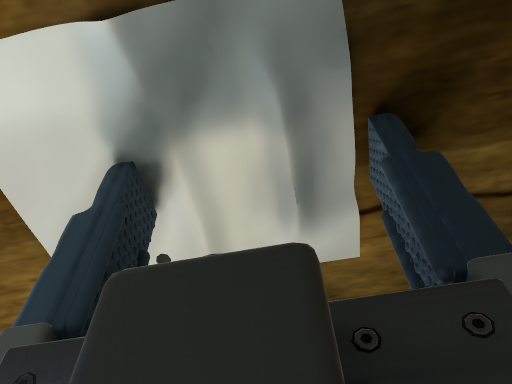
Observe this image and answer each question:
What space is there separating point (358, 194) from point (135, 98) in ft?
0.318

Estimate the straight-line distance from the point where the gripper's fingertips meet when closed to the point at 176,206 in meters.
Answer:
0.037

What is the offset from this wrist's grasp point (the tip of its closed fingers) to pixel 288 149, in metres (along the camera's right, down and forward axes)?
(0.013, -0.007, -0.010)

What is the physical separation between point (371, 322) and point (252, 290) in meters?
0.028

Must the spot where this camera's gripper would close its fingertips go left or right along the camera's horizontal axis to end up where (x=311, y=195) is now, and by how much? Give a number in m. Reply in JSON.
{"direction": "right", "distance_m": 0.024}

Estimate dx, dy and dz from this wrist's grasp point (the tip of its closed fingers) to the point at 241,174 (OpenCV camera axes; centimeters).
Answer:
(-0.5, 0.2, 0.3)

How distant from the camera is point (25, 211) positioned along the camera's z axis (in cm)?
16.8

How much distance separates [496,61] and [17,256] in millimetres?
212

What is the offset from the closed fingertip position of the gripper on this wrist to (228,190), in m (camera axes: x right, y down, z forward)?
(-0.011, 0.008, 0.007)

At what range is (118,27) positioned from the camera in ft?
0.402

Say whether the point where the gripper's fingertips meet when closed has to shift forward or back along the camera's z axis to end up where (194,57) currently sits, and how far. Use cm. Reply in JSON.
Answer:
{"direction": "back", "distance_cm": 2.6}

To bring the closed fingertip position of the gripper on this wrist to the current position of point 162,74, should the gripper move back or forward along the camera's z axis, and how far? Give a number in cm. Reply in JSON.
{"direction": "back", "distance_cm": 2.4}

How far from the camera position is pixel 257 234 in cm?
18.1

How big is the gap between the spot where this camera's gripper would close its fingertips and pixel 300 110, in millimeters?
30

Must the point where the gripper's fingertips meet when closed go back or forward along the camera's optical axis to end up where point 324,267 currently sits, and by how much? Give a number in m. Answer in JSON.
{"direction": "forward", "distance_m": 0.038}

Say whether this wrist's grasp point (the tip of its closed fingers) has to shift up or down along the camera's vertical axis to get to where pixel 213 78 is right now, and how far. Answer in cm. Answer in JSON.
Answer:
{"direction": "up", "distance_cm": 3.0}

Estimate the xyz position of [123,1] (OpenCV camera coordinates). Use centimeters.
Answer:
(-4.0, -5.8, 12.2)

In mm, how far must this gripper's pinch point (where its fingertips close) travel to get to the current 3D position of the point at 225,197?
19

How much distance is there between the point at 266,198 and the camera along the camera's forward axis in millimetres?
168

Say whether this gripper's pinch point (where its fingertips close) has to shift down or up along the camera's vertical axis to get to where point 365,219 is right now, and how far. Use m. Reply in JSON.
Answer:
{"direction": "down", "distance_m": 0.021}
